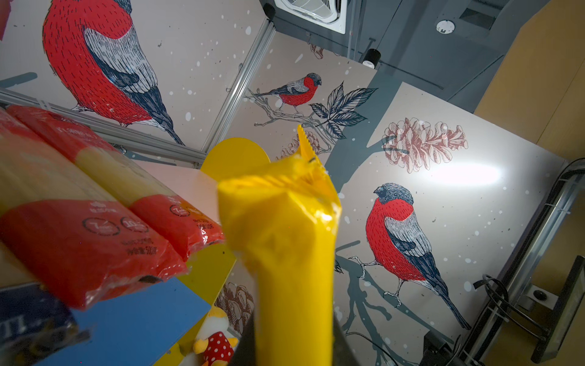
**Estimate how much forward motion is left before the fingertips draw level with the red spaghetti pack located at [165, 211]. (Unit: inches) Just the number.**
4

**What left-right shift would put the TCP in line with the red spaghetti pack located at [165, 211], in inches? Just the number. Count right as positive.**
-5

